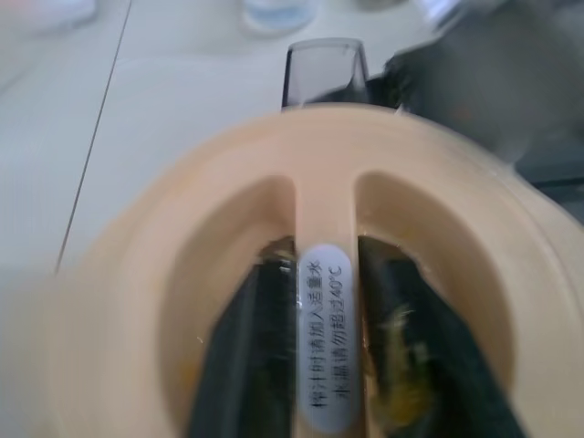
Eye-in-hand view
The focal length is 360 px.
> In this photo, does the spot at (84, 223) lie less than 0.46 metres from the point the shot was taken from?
yes
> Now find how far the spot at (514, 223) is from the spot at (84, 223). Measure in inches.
~11.9 inches
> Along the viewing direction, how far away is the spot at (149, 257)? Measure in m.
~0.099 metres
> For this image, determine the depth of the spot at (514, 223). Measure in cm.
~9.6 centimetres
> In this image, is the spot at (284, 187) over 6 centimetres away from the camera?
yes
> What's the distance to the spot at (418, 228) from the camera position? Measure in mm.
~108 millimetres
